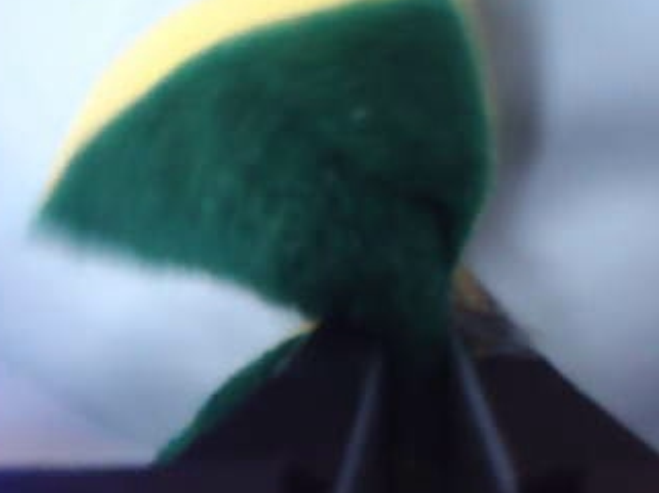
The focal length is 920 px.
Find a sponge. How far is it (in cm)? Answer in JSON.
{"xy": [286, 144], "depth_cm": 15.4}
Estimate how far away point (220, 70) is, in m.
0.178
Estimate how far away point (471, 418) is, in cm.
9.3
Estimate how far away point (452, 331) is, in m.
0.110
